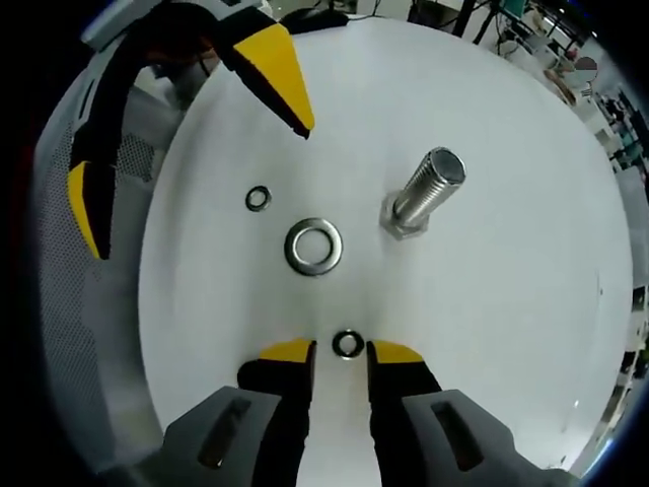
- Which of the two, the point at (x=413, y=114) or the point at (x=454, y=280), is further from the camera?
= point at (x=413, y=114)
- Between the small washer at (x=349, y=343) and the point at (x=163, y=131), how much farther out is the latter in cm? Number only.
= 2.9
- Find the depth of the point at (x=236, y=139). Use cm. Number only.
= 15.1
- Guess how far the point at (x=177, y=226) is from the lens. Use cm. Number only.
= 13.9
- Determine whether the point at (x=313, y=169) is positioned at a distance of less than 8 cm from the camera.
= no
